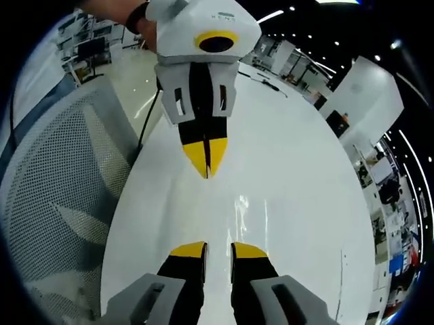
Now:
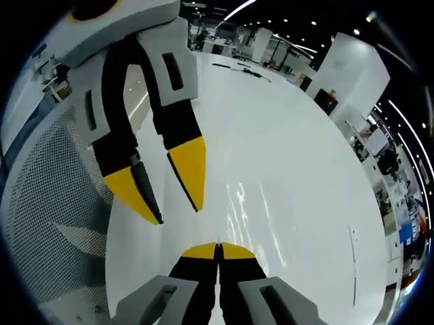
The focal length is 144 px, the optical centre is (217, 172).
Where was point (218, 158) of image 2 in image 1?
[229, 167]
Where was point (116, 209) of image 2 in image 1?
[123, 201]
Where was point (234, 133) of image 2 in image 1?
[247, 145]
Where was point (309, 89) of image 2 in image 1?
[323, 108]
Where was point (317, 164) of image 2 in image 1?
[320, 186]
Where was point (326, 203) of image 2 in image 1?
[322, 225]
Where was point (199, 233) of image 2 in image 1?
[201, 237]
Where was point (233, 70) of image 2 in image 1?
[253, 80]
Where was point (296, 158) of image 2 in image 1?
[300, 178]
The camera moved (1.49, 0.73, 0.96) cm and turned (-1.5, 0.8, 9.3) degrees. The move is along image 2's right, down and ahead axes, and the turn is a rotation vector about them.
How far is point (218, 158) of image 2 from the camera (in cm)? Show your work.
In image 1: (229, 167)
Lens distortion: small
Corrected for the turn = (229, 167) rotated by (1.5, -0.8, -9.3) degrees = (226, 162)
Parallax in x = 226 − 218 = 8 px, too small to triangulate
Depth ≈ 28.6 cm
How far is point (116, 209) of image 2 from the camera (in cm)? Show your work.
In image 1: (123, 201)
Lens distortion: too large to triangulate
Depth ≈ 17.6 cm
